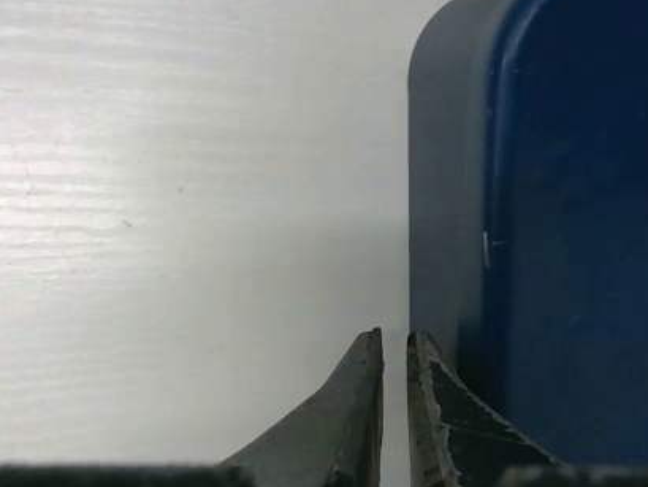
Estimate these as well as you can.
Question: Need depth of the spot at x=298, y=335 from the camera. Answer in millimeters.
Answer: 175 millimeters

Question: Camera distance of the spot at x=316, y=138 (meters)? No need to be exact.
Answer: 0.16 meters

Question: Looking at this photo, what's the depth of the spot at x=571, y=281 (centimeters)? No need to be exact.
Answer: 11 centimeters

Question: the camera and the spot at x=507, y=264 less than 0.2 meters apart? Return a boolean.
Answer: true

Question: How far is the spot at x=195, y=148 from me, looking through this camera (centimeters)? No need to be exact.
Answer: 16 centimeters

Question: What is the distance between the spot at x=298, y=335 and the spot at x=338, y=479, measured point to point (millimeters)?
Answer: 101 millimeters

